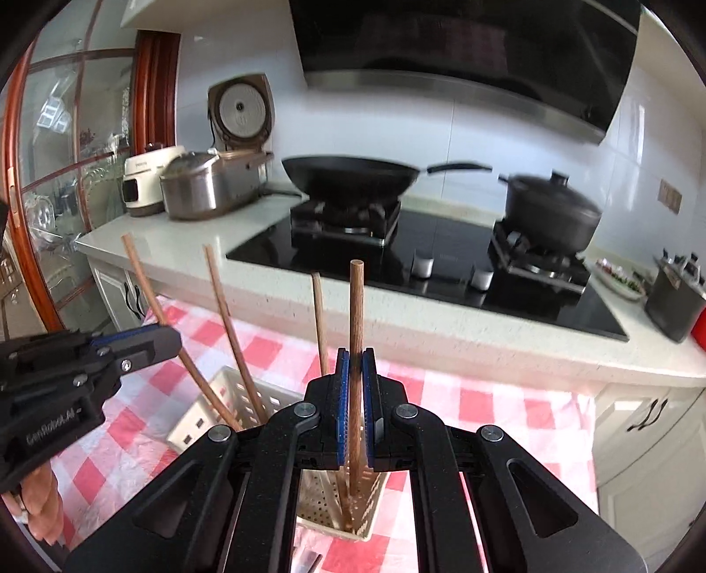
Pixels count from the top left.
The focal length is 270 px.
The depth of the cream perforated plastic utensil caddy near (208, 414) is 0.17 m.
The scene depth at the surface at (337, 160) is 0.67 m.
Measured from the camera, the closer of the surface at (185, 402) and the surface at (542, 165) is the surface at (185, 402).
